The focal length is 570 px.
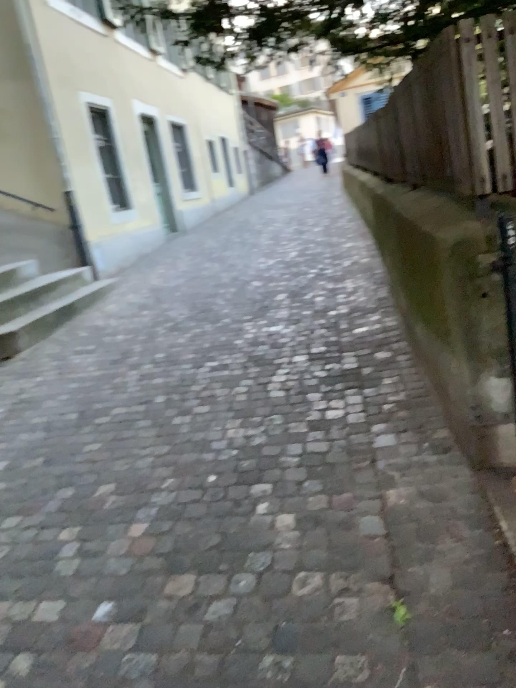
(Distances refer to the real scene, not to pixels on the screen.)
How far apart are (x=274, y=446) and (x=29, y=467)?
1238 millimetres

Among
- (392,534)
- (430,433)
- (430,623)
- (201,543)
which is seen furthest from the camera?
(430,433)

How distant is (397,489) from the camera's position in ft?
7.25

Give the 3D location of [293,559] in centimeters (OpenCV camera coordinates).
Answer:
(12, 76, 195)

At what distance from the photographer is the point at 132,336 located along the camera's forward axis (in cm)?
478

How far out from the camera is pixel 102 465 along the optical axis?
9.10 ft

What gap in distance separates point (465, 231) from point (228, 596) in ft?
4.88

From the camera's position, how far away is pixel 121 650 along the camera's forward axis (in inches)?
66.6

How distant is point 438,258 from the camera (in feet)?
7.10

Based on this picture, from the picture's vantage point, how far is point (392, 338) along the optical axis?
145 inches

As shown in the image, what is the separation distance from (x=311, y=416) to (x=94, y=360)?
207cm

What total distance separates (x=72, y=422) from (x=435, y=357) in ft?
6.73

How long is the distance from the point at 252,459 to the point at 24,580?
1041 millimetres

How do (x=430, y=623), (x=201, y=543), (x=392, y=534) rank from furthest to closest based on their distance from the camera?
(x=201, y=543)
(x=392, y=534)
(x=430, y=623)

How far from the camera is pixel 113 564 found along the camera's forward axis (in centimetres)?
207

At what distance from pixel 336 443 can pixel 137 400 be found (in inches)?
54.0

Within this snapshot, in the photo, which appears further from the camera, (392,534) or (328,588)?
(392,534)

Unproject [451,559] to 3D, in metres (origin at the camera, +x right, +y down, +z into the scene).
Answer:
(0.62, 0.71, 1.82)

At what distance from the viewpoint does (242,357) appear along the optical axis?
3.87 m

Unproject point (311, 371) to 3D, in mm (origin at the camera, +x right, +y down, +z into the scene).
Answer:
(333, 208, 3465)

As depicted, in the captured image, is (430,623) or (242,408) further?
(242,408)

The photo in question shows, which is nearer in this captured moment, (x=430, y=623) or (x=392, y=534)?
(x=430, y=623)

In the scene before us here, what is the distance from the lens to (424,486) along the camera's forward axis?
86.1 inches
